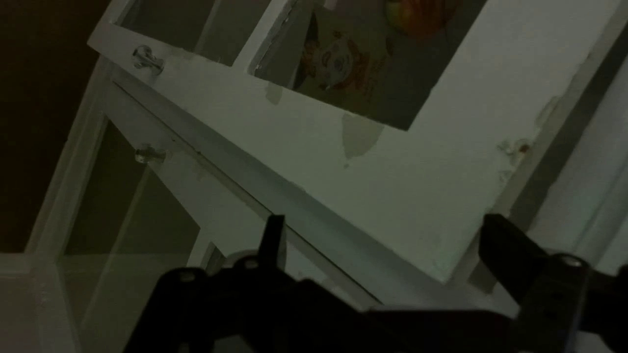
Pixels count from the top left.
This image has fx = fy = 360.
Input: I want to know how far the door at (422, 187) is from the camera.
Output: 0.180 m
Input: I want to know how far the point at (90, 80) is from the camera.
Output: 0.850 m
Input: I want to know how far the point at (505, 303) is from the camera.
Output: 0.204 m
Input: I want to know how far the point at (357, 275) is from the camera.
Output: 0.270 m
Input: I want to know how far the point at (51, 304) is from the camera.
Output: 0.753 m
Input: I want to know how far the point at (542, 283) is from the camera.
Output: 0.098 m
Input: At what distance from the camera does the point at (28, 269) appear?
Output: 0.890 m
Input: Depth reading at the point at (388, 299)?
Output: 0.249 m
